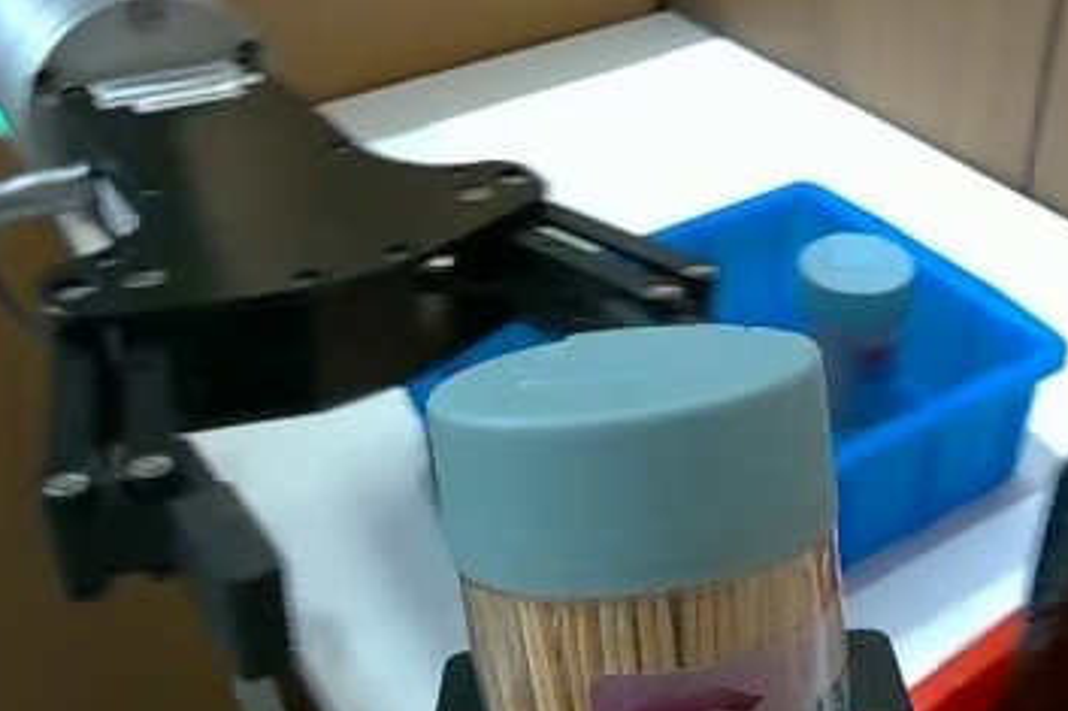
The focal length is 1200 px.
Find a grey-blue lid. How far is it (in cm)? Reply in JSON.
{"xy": [642, 461], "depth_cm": 11.7}
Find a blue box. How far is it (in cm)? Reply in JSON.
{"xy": [939, 446], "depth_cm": 48.1}
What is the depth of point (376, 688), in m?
0.444
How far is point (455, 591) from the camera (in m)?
0.481
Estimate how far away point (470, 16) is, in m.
0.877
